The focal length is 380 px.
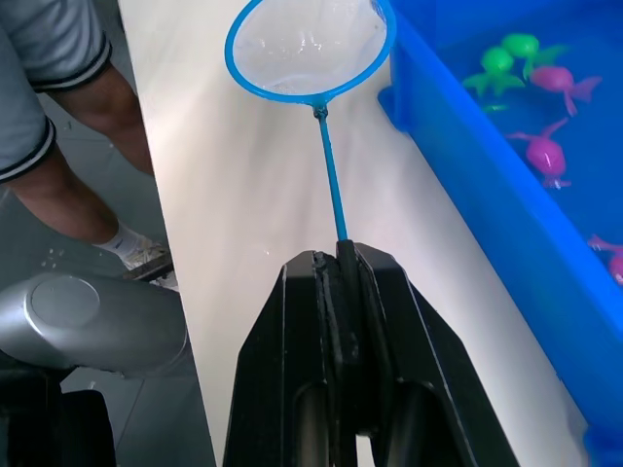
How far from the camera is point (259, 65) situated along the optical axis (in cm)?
17.7

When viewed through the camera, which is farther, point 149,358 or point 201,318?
point 149,358

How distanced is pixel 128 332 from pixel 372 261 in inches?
14.23

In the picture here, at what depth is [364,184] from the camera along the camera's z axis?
0.265m

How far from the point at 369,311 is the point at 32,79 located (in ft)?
2.590

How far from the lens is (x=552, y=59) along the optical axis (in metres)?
0.250

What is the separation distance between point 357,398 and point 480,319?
0.169 m

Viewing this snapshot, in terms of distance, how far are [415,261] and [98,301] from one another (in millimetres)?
299

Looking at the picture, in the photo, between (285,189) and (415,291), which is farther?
(285,189)

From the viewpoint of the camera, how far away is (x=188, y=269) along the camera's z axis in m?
0.264

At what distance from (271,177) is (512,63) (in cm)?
17.8

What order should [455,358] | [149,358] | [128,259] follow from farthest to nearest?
[128,259]
[149,358]
[455,358]

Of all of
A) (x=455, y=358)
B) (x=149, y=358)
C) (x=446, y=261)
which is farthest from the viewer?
(x=149, y=358)

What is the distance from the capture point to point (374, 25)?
171 mm

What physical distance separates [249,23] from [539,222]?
15.8cm

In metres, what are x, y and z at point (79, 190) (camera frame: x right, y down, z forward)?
(-0.504, -0.086, 0.821)

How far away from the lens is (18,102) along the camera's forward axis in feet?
1.888

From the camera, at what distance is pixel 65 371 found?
35.8 centimetres

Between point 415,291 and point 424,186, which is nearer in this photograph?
point 415,291

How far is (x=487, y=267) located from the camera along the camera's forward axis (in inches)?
8.66

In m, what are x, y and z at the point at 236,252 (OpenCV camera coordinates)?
(-0.052, 0.015, 0.262)

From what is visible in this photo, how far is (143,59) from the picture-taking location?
396 millimetres

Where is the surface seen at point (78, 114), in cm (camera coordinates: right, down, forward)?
(-45.8, -22.7, 74.1)
